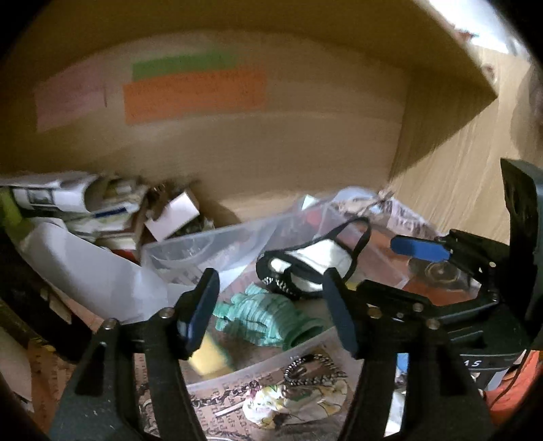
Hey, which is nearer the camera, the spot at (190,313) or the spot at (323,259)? The spot at (190,313)
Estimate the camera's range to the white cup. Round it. White cup not visible
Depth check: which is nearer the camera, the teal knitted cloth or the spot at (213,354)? The spot at (213,354)
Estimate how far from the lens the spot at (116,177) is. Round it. 0.24 m
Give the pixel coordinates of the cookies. Can't see any cookies
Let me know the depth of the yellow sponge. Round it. 0.13 m
